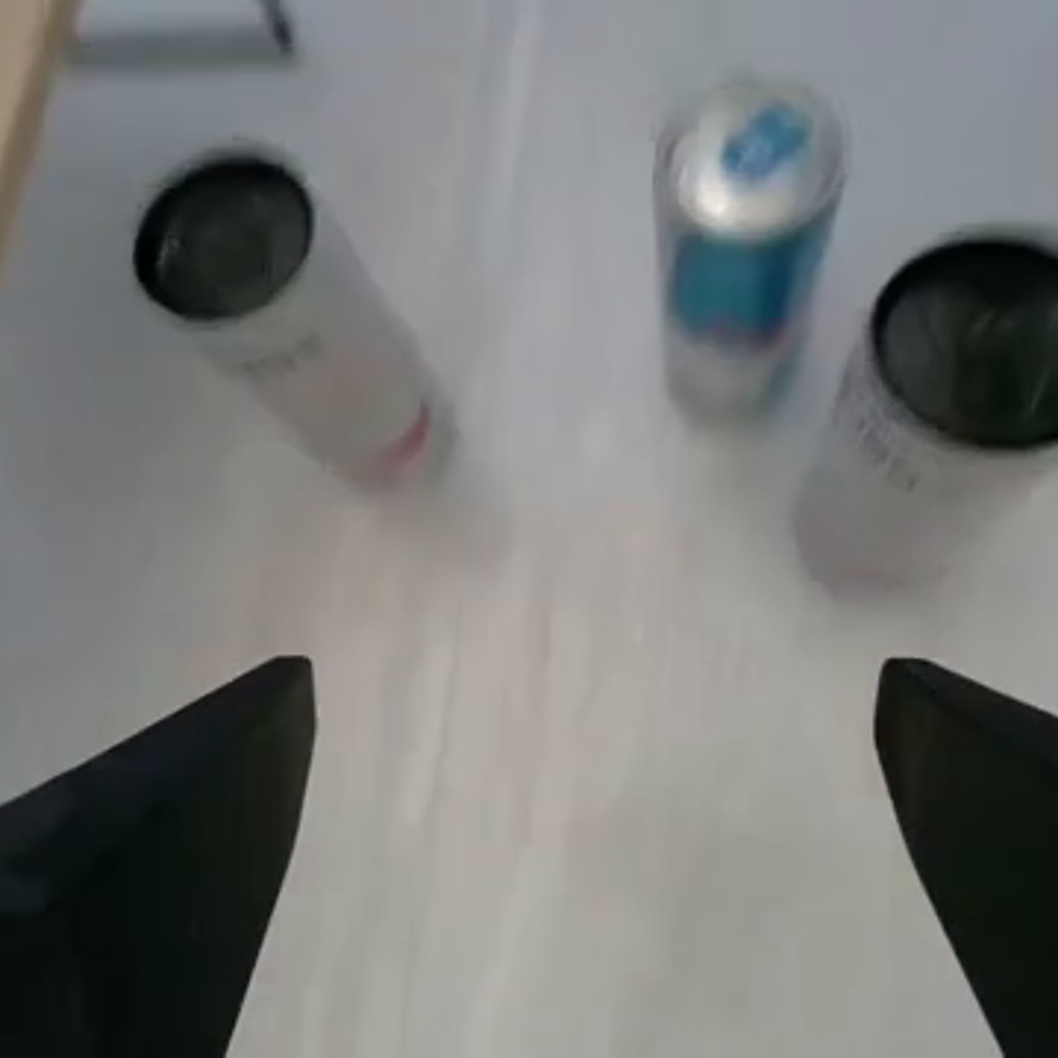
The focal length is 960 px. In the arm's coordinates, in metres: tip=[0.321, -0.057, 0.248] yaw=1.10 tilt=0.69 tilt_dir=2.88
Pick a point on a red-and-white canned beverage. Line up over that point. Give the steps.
Red-and-white canned beverage: at (248, 265)
Spot straight below the gripper: (623, 811)
Error right in the picture ≈ -0.089 m
Error up in the picture ≈ 0.133 m
Picture right, in the arm's axes = (cos(yaw), sin(yaw)) = (cos(1.10), sin(1.10)) = (0.454, 0.891)
Picture up, in the arm's axes = (-sin(yaw), cos(yaw)) = (-0.891, 0.454)
Move = error right × picture right + error up × picture up = -0.089 × (0.454, 0.891) + 0.133 × (-0.891, 0.454) = (-0.159, -0.019) m
Goal = tip + move = (0.321, -0.057) + (-0.159, -0.019) = (0.162, -0.076) m
Distance to move = √((-0.159)² + (-0.019)²) = 0.160 m
Lined up before the move (within 0.02 m)? 0.160 ≥ 0.02, so no
